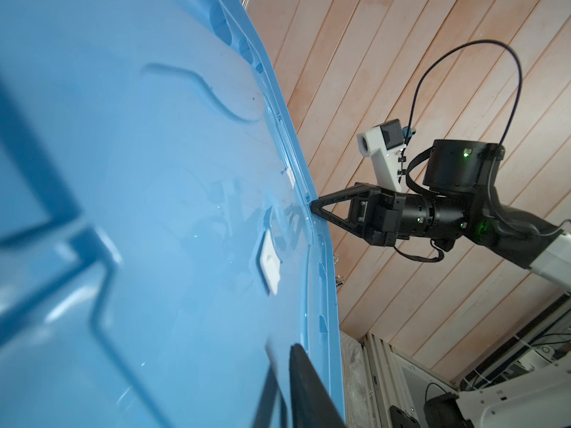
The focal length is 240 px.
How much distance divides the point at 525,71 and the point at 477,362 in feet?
2.353

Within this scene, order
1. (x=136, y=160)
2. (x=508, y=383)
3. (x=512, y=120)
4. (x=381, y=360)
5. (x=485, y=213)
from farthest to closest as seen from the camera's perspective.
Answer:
(x=381, y=360) > (x=512, y=120) > (x=508, y=383) > (x=485, y=213) > (x=136, y=160)

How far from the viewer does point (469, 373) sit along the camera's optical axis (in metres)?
0.755

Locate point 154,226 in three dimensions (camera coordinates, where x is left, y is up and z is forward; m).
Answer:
(0.033, -0.003, 0.057)

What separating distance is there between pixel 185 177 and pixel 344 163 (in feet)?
2.121

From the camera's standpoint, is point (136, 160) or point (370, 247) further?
point (370, 247)

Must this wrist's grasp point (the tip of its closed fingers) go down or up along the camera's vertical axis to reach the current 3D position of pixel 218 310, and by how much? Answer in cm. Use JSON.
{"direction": "up", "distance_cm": 2.3}

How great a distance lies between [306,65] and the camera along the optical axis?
63.2cm

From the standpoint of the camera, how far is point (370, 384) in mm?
608

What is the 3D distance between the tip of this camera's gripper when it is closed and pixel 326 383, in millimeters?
133

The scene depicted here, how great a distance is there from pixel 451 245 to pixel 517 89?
46.2cm

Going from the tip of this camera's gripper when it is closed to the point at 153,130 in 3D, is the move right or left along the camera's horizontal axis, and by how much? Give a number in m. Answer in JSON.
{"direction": "left", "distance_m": 0.026}

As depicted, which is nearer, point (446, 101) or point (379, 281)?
point (446, 101)

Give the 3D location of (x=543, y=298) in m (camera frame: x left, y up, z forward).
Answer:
(-0.664, -0.205, 0.693)

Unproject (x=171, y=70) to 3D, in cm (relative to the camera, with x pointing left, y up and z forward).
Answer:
(3.8, 4.4, 7.7)

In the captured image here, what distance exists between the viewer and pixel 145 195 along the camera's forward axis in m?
0.057

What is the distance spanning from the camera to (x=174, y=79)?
3.07 inches

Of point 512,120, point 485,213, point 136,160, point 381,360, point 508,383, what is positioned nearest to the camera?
point 136,160

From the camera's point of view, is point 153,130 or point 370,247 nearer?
point 153,130

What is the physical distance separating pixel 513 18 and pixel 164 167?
31.64 inches

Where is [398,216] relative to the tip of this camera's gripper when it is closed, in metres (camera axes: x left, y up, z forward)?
(-0.149, 0.050, 0.222)

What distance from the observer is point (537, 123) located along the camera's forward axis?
0.604 meters

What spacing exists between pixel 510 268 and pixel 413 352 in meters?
0.342

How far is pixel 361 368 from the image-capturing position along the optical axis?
626mm

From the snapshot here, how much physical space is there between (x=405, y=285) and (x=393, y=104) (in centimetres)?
46.8

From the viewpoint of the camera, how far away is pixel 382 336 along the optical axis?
30.85 inches

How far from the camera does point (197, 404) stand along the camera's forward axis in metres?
0.070
